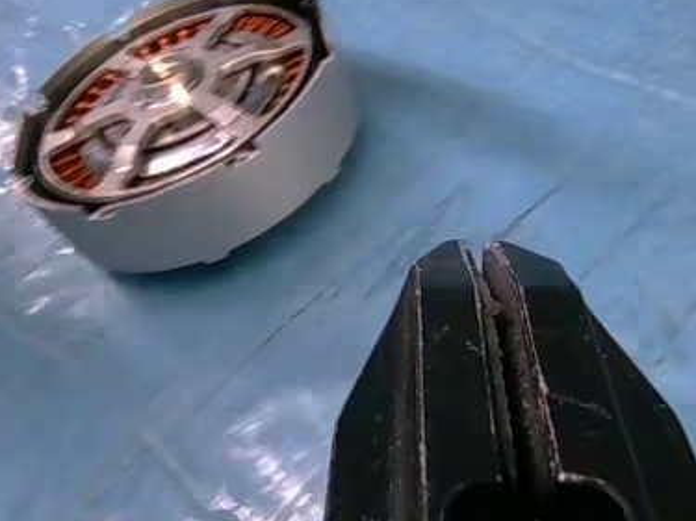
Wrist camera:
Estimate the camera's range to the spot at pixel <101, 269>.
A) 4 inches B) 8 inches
B) 8 inches
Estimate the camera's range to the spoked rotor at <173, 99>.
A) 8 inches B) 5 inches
A) 8 inches
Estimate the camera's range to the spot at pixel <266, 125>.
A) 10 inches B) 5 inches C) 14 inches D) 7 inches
D) 7 inches
